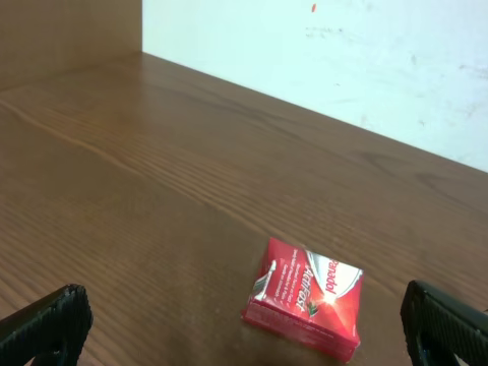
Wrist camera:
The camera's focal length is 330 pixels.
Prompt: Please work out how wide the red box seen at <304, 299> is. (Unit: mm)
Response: Close to 78 mm.

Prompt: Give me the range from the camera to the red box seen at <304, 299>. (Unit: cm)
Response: Depth: 24.8 cm.

